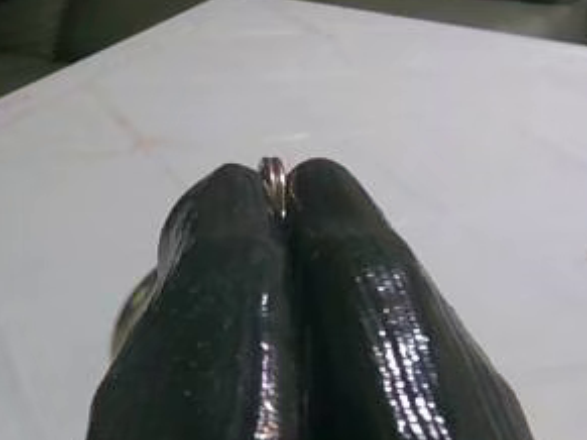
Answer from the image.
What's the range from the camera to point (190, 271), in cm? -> Approximately 7.2 cm.
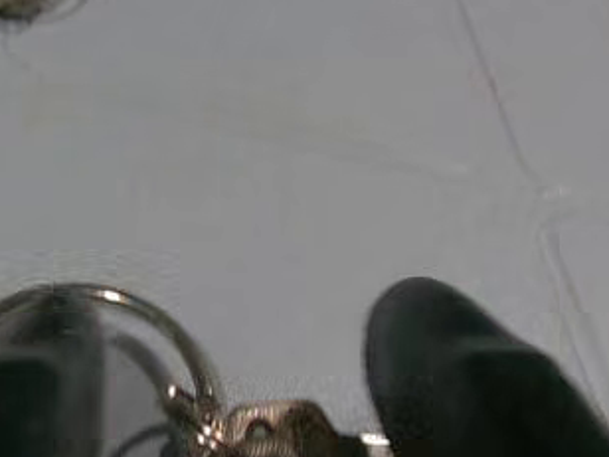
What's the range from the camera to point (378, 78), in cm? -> Approximately 18.6 cm.
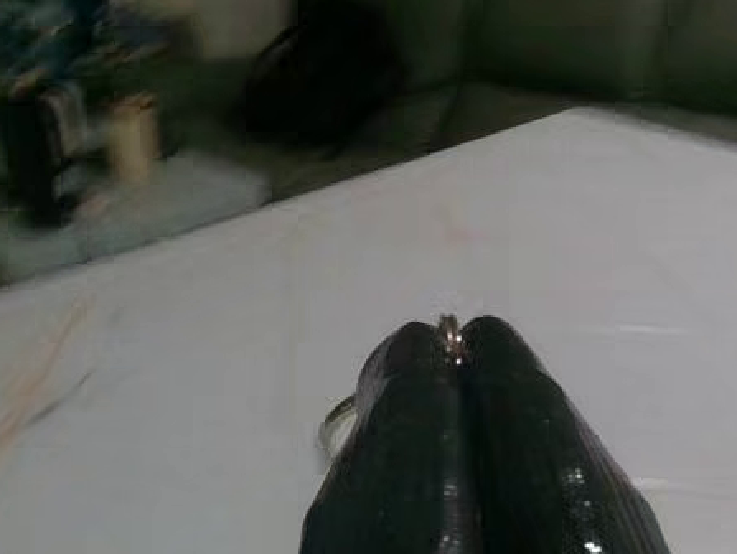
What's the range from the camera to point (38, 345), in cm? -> Approximately 31.0 cm.
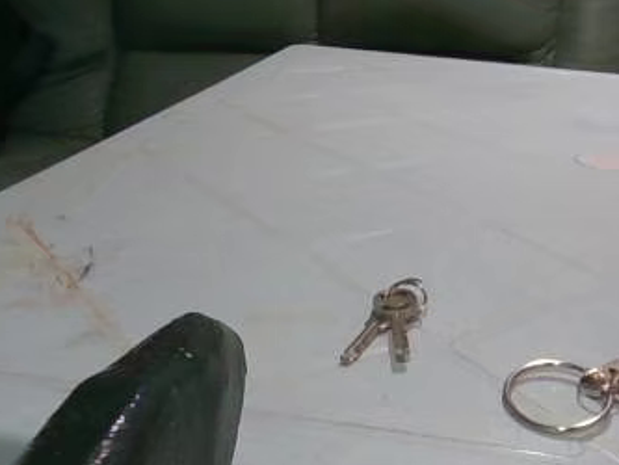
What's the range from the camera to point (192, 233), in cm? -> Approximately 43.6 cm.
